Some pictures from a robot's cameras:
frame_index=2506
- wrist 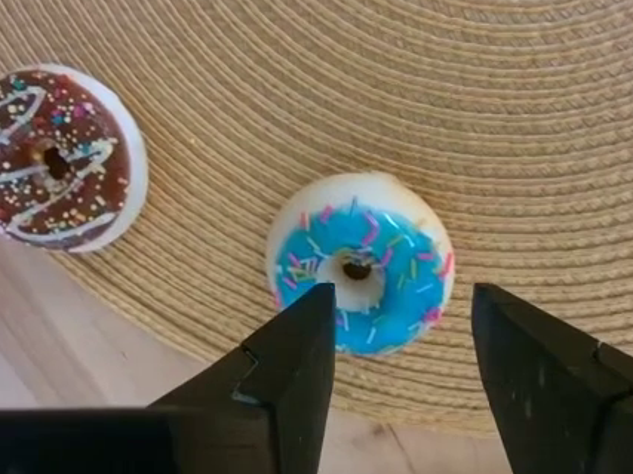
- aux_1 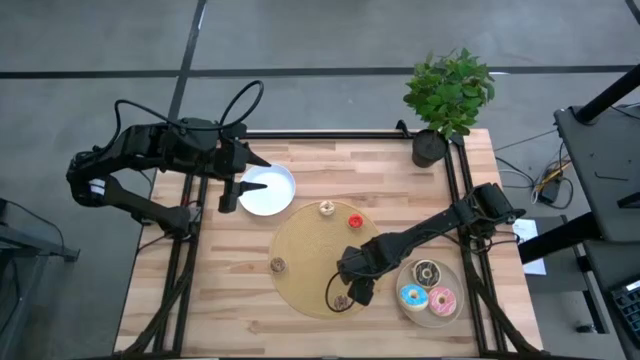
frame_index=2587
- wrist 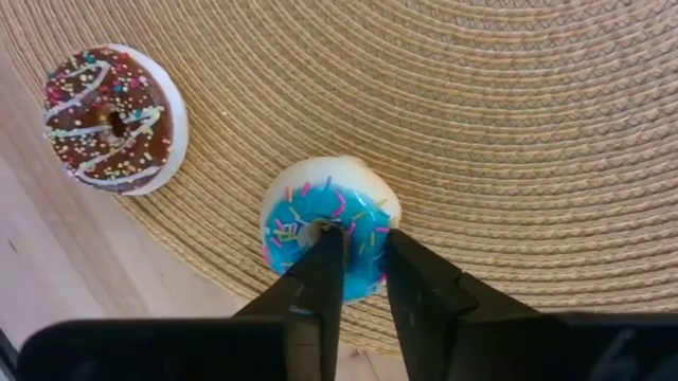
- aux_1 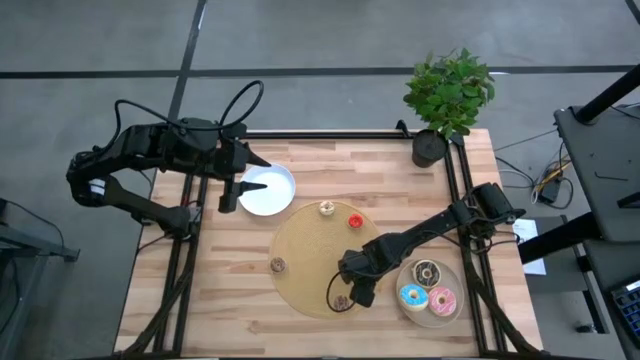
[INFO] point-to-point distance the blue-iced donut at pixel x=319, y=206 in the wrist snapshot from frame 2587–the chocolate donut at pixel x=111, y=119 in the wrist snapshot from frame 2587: 7.6 cm
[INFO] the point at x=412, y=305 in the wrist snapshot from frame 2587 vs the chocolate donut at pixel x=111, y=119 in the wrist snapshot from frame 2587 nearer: the point at x=412, y=305 in the wrist snapshot from frame 2587
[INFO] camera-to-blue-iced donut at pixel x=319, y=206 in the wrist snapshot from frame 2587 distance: 10.1 cm
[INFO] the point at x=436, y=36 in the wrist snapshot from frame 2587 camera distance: 9.8 cm
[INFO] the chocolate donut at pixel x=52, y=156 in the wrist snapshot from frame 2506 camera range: 13.5 cm
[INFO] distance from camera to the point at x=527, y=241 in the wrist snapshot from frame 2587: 10.8 cm
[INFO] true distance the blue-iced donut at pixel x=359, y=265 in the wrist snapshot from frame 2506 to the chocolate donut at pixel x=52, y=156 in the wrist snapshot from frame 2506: 8.6 cm
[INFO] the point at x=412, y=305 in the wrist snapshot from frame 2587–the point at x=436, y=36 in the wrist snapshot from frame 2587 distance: 7.3 cm
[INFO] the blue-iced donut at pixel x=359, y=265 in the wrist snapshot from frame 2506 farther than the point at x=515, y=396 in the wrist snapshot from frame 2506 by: 4.2 cm
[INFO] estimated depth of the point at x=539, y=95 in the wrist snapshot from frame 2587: 9.7 cm
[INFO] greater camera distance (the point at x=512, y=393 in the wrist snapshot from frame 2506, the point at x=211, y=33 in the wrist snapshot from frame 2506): the point at x=211, y=33 in the wrist snapshot from frame 2506
